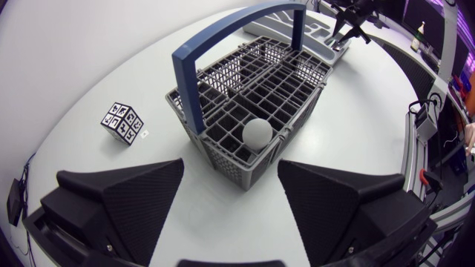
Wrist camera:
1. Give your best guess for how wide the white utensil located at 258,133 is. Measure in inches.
1.1 inches
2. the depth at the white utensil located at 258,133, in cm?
14.2 centimetres
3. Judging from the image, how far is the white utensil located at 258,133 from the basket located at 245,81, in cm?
9.6 centimetres
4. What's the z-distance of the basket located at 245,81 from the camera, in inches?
8.5 inches
